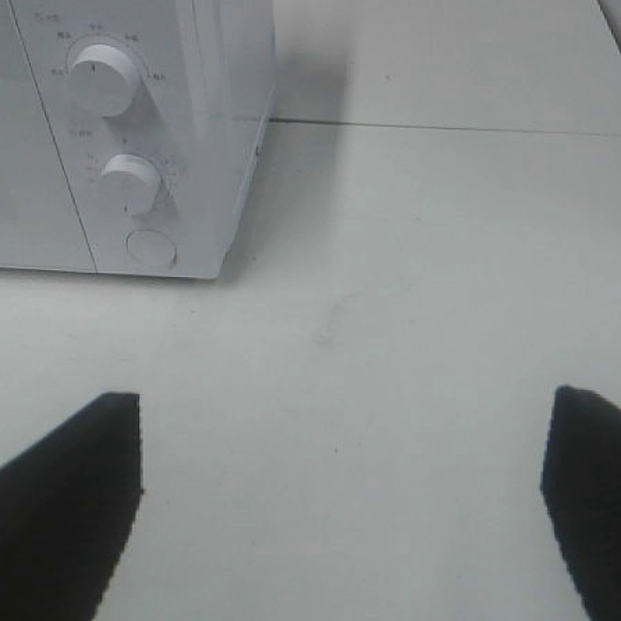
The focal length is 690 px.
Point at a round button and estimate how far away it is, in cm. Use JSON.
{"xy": [103, 77], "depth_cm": 39.1}
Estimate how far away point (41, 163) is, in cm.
45.7
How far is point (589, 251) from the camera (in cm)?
57.2
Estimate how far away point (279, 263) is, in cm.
55.6
